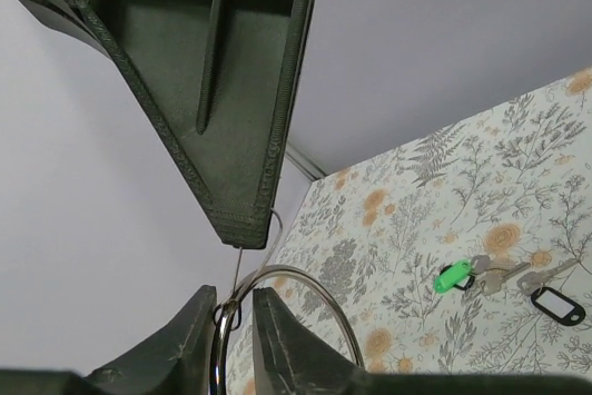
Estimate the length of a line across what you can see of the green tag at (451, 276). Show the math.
Real span ≈ 4.7 cm
Endpoints: (434, 288), (470, 264)
Apparent span = √((470 − 434)² + (288 − 264)²) = 43 px
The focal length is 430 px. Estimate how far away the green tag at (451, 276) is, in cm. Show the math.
Depth = focal length × real span ÷ apparent span = 430 × 4.7 ÷ 43 = 47.0 cm
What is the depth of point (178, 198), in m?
0.82
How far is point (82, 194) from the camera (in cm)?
73.0
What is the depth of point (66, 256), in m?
0.70
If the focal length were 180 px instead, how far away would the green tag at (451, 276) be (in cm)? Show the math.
Depth = focal length × real span ÷ apparent span = 180 × 4.7 ÷ 43 = 19.7 cm
